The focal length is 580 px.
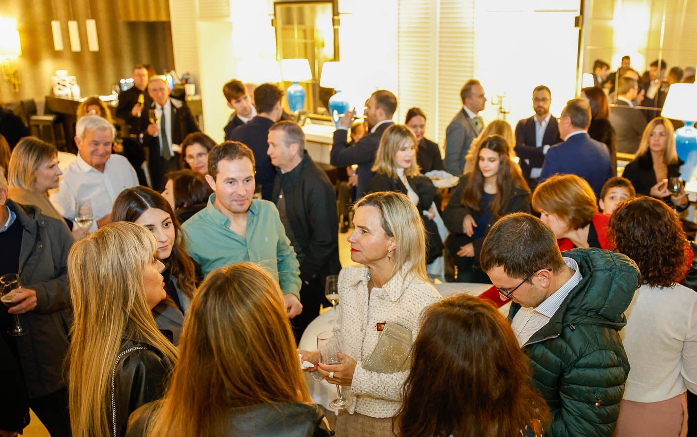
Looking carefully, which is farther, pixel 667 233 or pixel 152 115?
pixel 152 115

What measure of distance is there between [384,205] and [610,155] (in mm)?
3304

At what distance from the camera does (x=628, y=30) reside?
5379 mm

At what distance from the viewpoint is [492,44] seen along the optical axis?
20.3ft

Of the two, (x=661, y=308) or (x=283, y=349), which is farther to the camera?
(x=661, y=308)

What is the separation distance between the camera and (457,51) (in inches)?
249

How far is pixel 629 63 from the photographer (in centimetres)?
544

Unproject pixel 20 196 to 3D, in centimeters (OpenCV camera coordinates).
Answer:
(-186, -13, 327)

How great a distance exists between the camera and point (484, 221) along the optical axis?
382cm

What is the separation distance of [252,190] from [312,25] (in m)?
5.61

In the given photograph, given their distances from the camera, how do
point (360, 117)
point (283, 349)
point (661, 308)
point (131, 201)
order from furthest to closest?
point (360, 117) > point (131, 201) > point (661, 308) > point (283, 349)

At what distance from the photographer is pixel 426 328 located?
4.60 feet

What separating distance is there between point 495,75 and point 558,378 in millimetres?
5065

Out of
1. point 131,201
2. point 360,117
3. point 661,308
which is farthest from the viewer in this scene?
point 360,117

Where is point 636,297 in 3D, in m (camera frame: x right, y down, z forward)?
(1.05, 0.29, 2.10)

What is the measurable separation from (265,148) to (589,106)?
8.73ft

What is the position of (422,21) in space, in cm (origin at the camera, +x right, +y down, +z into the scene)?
(83, -222, 653)

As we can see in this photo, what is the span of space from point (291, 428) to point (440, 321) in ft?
1.42

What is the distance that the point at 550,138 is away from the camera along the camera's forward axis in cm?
537

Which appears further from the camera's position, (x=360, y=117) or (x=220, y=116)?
(x=220, y=116)

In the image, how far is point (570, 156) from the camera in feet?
14.1

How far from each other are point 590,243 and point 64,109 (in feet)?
28.6

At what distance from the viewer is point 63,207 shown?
3961 mm
